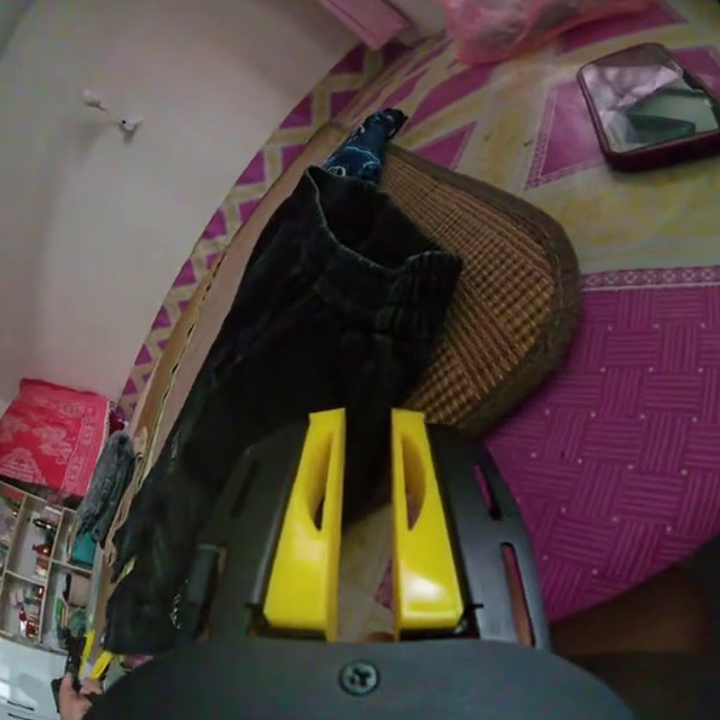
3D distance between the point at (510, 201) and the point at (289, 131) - 205.5 centimetres
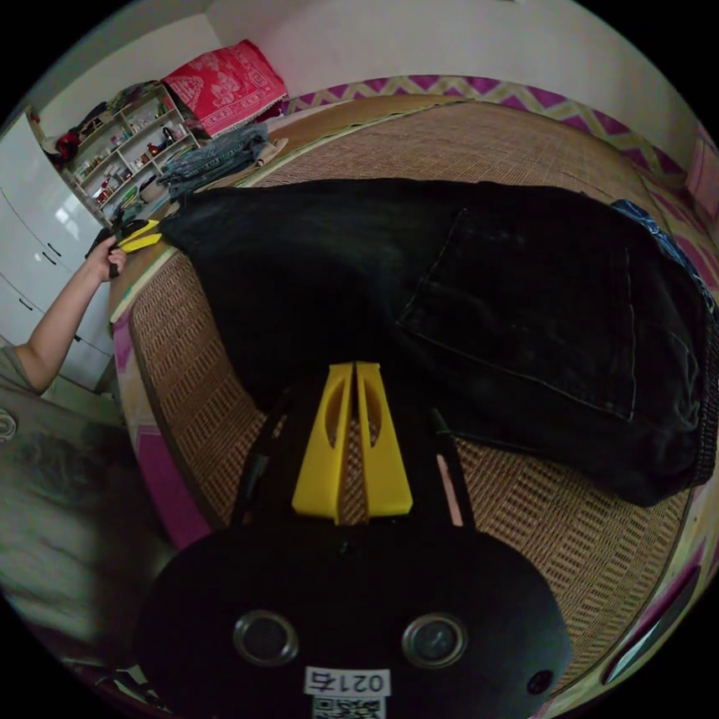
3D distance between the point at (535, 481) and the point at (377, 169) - 56.2 centimetres
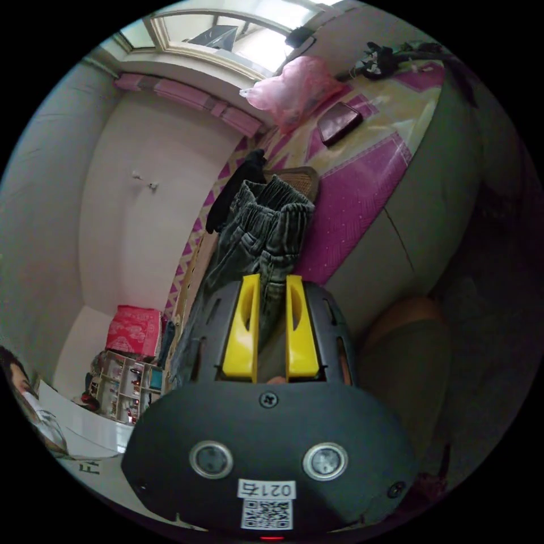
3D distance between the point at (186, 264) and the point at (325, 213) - 275.3 centimetres
